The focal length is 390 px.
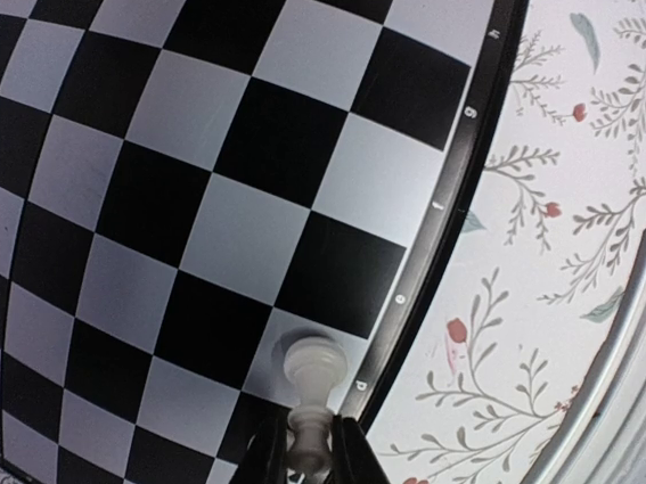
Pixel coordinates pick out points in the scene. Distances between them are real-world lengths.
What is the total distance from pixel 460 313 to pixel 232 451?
0.097 meters

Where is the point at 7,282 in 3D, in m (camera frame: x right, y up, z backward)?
(-0.117, -0.016, -0.111)

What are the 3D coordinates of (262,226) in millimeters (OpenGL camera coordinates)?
(-18, 5, -114)

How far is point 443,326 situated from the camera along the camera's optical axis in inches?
5.44

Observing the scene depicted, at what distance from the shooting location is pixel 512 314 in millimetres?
139

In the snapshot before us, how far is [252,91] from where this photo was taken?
10.9 centimetres

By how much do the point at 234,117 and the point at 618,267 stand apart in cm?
16.9

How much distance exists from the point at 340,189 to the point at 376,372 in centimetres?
6.0

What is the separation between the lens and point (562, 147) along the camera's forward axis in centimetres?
13.3

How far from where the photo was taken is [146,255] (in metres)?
0.113

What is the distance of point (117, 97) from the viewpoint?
106mm

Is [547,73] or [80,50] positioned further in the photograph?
[547,73]

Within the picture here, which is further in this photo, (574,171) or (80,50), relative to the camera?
(574,171)

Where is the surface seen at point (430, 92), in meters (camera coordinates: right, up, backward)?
(0.034, 0.046, -0.112)

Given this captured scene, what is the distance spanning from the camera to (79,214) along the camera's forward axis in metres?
0.110

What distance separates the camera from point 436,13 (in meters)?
0.109

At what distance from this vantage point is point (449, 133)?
0.114 meters

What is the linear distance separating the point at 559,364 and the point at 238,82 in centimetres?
16.9

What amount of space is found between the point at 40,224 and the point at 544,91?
19.5cm

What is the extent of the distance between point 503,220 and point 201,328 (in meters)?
0.113

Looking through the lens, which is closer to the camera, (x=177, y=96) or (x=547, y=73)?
(x=177, y=96)
